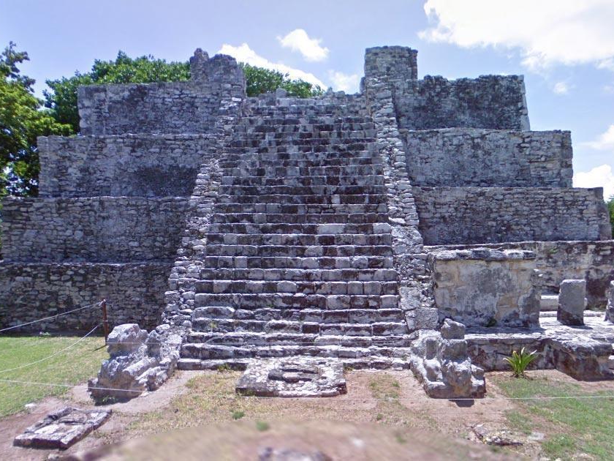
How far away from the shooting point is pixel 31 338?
8378mm

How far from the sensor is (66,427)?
3.84 m

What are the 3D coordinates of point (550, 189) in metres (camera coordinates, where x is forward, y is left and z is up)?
(9.39, -5.70, 0.95)

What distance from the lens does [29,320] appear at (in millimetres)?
9019

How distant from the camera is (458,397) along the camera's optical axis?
4461 millimetres

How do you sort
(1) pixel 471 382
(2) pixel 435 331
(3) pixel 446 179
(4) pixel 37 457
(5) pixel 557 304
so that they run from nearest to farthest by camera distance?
(4) pixel 37 457
(1) pixel 471 382
(2) pixel 435 331
(5) pixel 557 304
(3) pixel 446 179

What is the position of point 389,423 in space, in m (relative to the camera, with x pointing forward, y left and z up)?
(3.85, -0.79, -1.83)

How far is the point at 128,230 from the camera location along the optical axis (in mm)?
9604

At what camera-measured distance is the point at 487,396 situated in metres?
4.55

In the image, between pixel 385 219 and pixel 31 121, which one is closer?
pixel 385 219

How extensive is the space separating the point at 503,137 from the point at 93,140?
10731 mm

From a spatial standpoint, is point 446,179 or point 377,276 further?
point 446,179

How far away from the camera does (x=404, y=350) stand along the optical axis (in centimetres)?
552

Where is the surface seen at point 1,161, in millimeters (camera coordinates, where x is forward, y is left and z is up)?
(13198, 9778, 2221)

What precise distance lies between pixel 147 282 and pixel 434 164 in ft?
24.6

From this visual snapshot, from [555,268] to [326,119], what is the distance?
6.12 metres

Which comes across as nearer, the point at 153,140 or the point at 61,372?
the point at 61,372

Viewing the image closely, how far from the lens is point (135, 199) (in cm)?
962

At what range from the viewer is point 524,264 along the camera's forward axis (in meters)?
5.92

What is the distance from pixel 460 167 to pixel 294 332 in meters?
6.92

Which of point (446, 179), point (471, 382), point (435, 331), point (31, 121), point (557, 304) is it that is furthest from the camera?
point (31, 121)

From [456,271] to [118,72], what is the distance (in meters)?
20.4

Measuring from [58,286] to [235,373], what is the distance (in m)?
5.83
